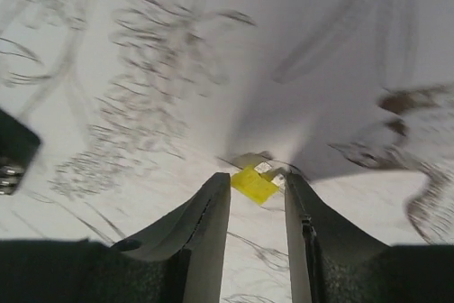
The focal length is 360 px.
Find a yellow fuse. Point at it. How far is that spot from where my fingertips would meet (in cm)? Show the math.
Where the fingertips would meet: pixel (247, 182), depth ≈ 14.9 cm
Yellow fuse: pixel (247, 181), depth ≈ 15.4 cm
Forward = object depth − fingertip depth = 15.4 − 14.9 = 0.5 cm
Right of the fingertips ≈ 0.0 cm
Down from the fingertips ≈ 0.0 cm
Total distance = √(forward² + right² + down²) = √(0.5² + 0.0² + 0.0²) = 0.5 cm
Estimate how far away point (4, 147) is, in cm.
18.6
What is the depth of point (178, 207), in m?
0.101
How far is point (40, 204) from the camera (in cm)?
22.8
